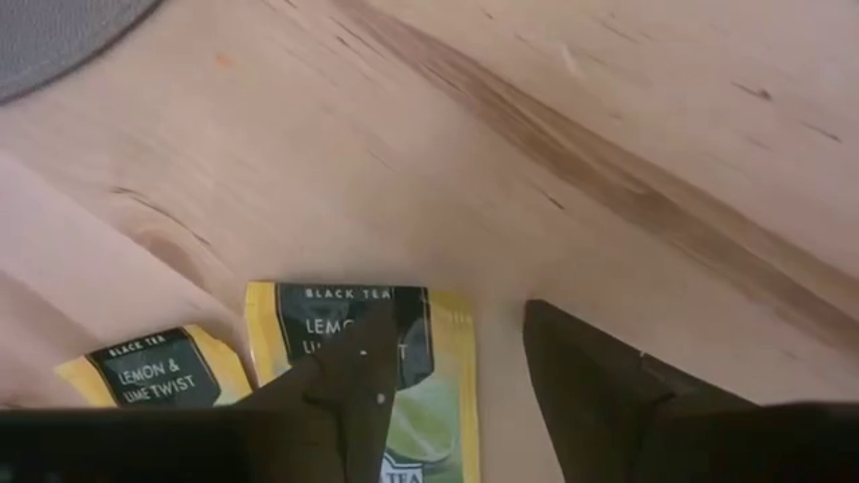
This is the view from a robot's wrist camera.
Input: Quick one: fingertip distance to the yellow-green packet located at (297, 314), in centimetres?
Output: 4.7
